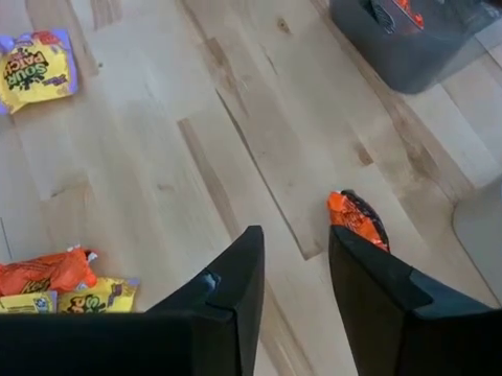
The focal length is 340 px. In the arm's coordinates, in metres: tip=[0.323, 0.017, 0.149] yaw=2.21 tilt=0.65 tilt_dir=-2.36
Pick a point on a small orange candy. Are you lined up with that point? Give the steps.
Small orange candy: pixel (358, 217)
Spot straight below the gripper: (308, 267)
Error right in the image ≈ 0.038 m
Error up in the image ≈ 0.034 m
Image right, in the arm's axes = (cos(yaw), sin(yaw)) = (cos(2.21), sin(2.21)) = (-0.597, 0.803)
Image up, in the arm's axes = (-sin(yaw), cos(yaw)) = (-0.803, -0.597)
Move = error right × image right + error up × image up = 0.038 × (-0.597, 0.803) + 0.034 × (-0.803, -0.597) = (-0.050, 0.010) m
Goal = tip + move = (0.323, 0.017) + (-0.050, 0.010) = (0.273, 0.027) m
Length of the move = √((-0.050)² + 0.010²) = 0.051 m
Lined up (within 0.02 m)? 0.051 ≥ 0.02, so no
